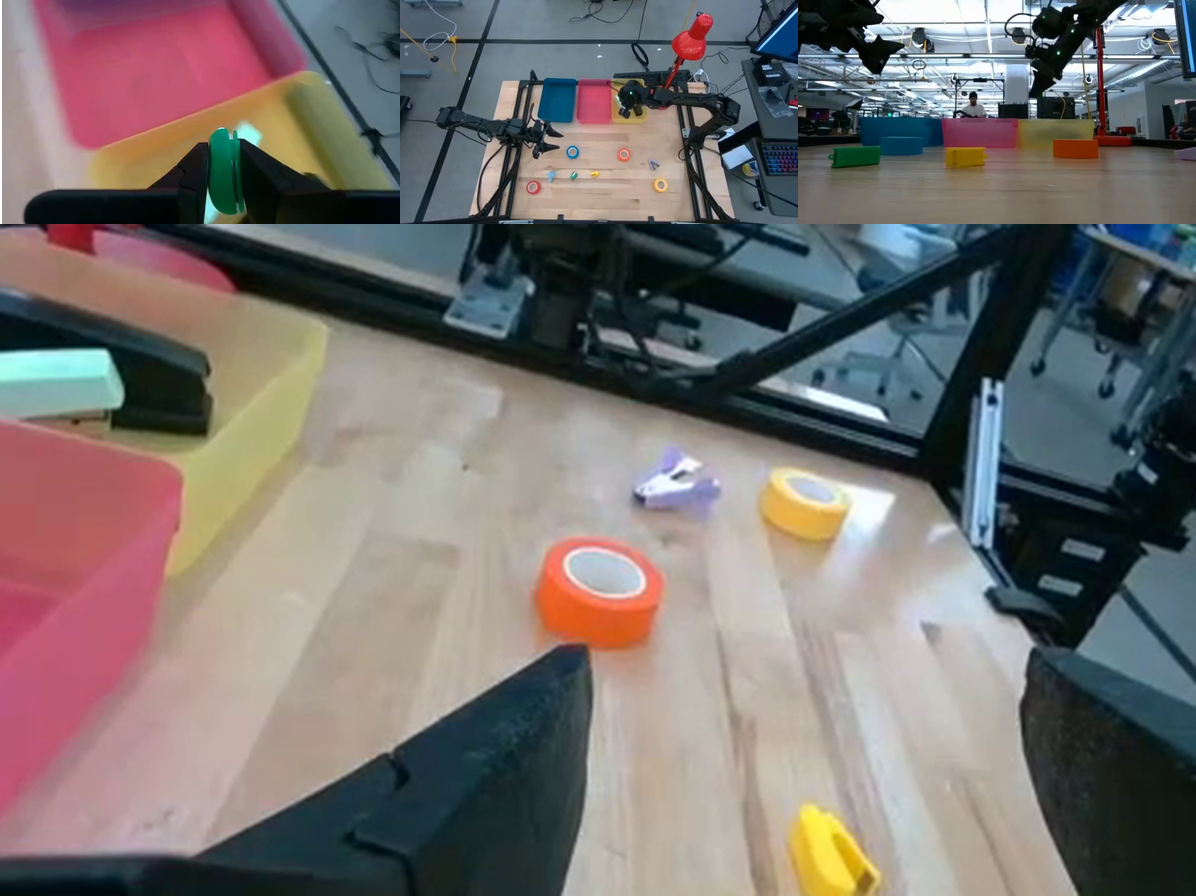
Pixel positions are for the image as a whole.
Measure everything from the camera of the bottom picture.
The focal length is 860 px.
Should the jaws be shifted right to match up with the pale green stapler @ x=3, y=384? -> no
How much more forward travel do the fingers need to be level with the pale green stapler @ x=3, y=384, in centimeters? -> 25.2 cm
